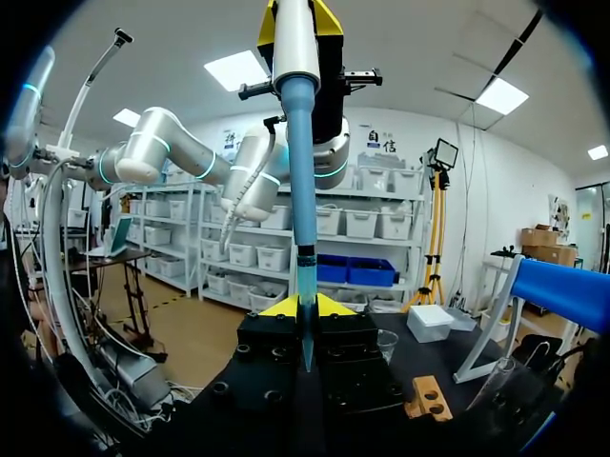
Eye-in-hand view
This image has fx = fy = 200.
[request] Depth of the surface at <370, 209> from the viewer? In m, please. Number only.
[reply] 2.11
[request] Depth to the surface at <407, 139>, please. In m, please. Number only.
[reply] 2.17
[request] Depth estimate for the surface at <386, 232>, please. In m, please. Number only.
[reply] 1.66
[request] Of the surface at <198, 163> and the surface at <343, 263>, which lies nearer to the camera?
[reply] surface at <198, 163>
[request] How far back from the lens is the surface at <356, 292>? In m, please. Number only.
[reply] 2.06
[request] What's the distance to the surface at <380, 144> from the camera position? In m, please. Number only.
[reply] 2.23
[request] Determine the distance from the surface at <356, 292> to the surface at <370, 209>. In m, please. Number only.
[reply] 0.92
